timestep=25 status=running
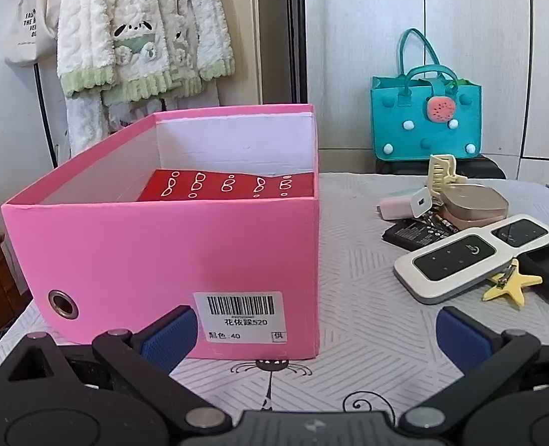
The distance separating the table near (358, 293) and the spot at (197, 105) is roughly 102.5 centimeters.
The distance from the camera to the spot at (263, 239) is 17.4 centimeters.
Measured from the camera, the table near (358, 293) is 28.0 centimeters away.
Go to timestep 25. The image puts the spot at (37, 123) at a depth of 117.3 centimeters.
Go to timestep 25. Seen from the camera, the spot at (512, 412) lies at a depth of 5.1 centimeters.
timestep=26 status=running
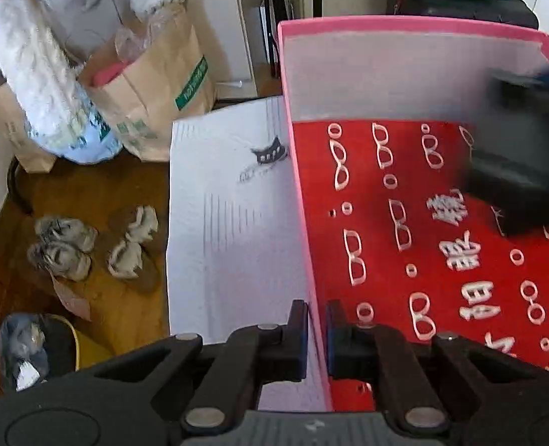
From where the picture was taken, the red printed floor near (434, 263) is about 20.8 centimeters away.
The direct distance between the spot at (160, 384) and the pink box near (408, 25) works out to 23.6 centimeters.
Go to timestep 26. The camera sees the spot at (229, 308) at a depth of 22.6 centimeters.
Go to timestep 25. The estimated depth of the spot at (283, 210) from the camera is 16.6 centimeters.
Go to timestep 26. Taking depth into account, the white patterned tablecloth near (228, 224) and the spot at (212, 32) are 96.0 centimeters apart.
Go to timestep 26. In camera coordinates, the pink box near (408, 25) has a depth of 20.5 centimeters.
